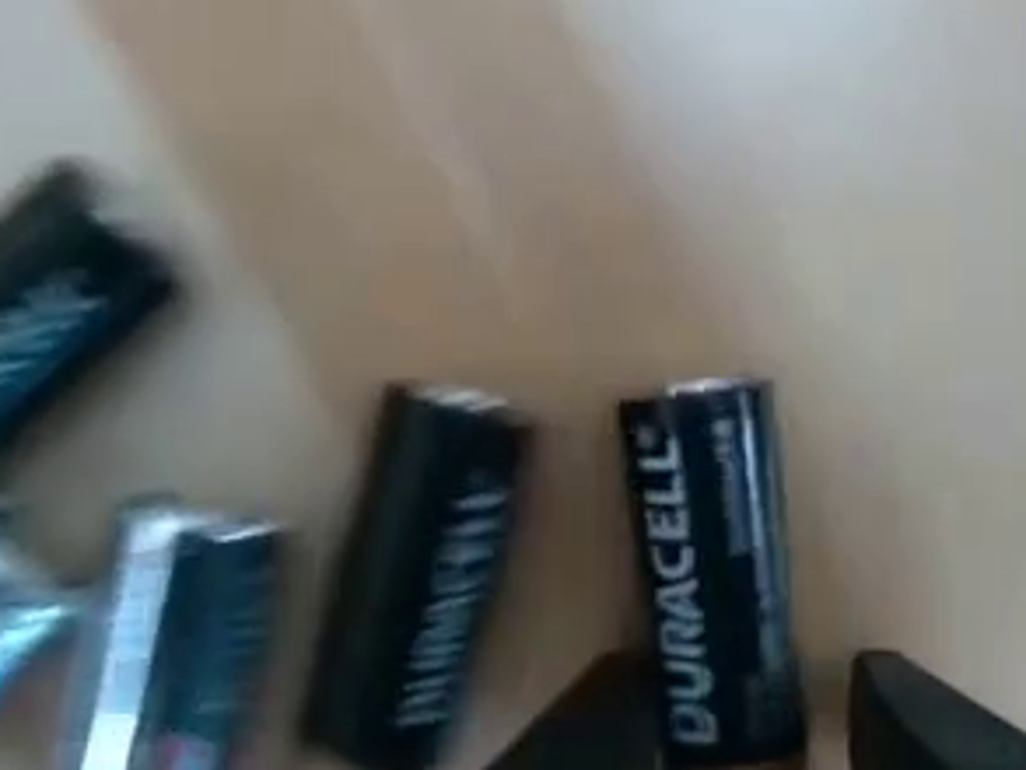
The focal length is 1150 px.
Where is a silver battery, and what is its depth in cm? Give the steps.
Location: (173, 649)
Opposite edges: (73, 701), (236, 740)
Size in the image = sqrt((236 - 73)^2 + (740 - 701)^2) = 168 px
Real size ≈ 1.4 cm
Distance = focal length * real size / size in the image = 1150 * 1.4 / 168 = 9.6 cm
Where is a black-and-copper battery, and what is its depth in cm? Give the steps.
Location: (702, 446)
Opposite edges: (660, 657), (792, 640)
Size in the image = sqrt((792 - 660)^2 + (657 - 640)^2) = 133 px
Real size ≈ 1.2 cm
Distance = focal length * real size / size in the image = 1150 * 1.2 / 133 = 10.4 cm
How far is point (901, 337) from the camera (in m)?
0.109
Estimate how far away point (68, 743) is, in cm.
9.8
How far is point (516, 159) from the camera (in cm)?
10.3
